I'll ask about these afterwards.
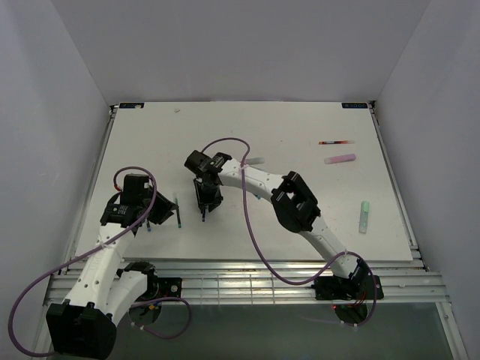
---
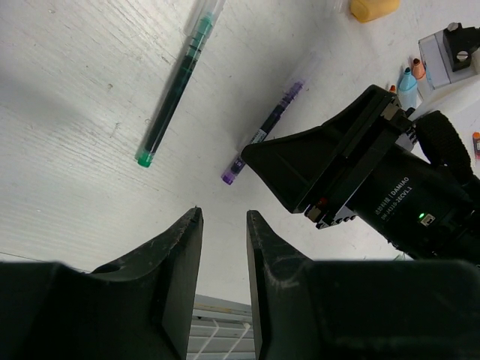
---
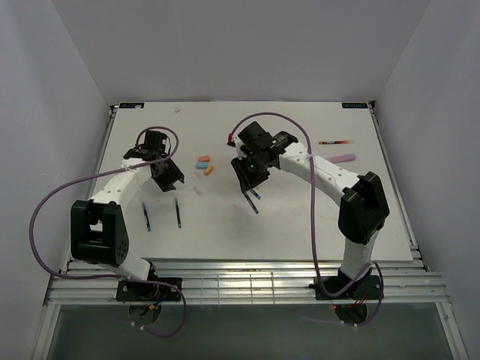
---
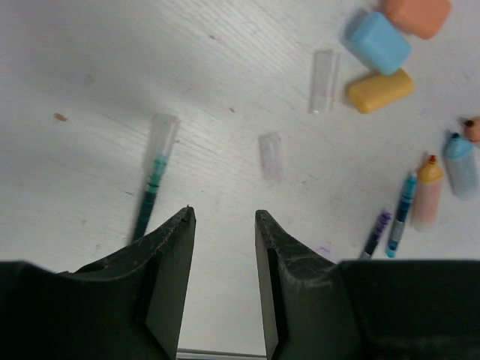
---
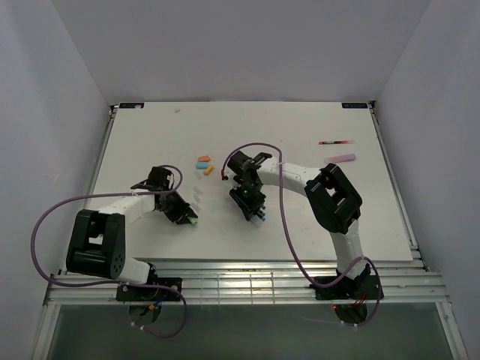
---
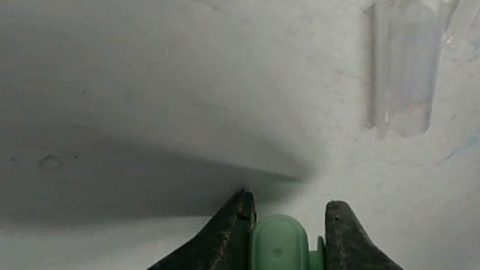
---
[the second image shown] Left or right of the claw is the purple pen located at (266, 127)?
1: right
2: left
1

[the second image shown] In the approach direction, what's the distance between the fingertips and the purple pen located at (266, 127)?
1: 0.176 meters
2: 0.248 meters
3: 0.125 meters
3

